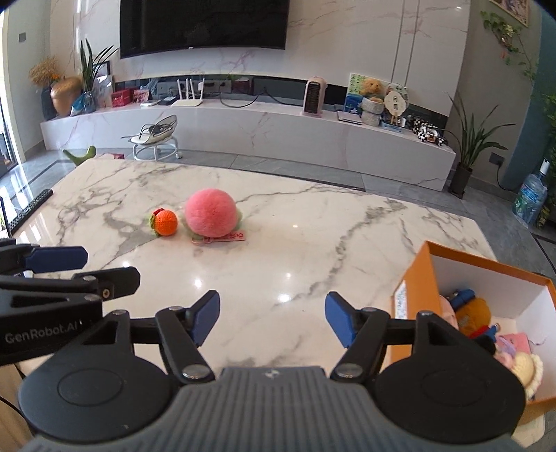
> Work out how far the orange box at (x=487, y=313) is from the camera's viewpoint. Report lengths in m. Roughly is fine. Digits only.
0.26
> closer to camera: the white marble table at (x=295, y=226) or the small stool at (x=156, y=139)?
white marble table
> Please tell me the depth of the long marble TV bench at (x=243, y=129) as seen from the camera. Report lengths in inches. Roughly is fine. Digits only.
59
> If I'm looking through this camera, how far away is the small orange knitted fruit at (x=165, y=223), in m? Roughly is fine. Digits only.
0.40
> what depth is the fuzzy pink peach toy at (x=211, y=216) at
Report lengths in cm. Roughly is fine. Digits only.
38
